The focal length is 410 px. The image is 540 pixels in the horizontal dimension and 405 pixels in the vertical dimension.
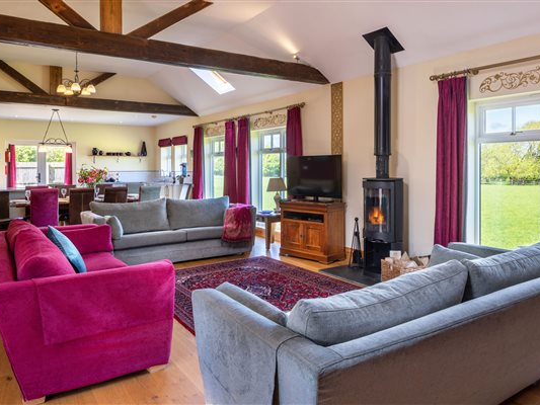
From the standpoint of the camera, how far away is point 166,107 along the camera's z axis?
951 centimetres

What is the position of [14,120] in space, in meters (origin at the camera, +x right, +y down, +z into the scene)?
(-6.62, -2.12, 10.78)

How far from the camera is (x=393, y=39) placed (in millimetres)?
4807

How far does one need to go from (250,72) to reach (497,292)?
14.4ft

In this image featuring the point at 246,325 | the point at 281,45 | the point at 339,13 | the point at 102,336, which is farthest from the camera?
the point at 281,45

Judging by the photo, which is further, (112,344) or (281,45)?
(281,45)

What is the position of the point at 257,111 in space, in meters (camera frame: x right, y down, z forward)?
(-0.23, -1.72, 7.87)

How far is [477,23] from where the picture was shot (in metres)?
4.08

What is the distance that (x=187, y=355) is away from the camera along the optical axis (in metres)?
2.88

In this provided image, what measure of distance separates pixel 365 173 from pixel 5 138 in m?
9.64

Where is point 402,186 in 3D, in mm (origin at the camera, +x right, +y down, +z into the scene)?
(1602, -190, 4986)

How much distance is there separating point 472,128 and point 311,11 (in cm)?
230

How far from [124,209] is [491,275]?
4.61 m

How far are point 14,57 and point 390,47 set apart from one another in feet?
22.7

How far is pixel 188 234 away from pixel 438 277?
14.1 feet

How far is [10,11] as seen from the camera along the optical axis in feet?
18.4

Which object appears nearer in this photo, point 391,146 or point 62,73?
point 391,146

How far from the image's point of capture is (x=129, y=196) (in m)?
8.17

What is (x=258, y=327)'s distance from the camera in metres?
1.51

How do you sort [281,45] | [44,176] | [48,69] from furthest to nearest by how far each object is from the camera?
1. [44,176]
2. [48,69]
3. [281,45]

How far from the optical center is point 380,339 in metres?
1.38

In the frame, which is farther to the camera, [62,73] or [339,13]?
[62,73]

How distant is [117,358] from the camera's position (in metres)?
2.49
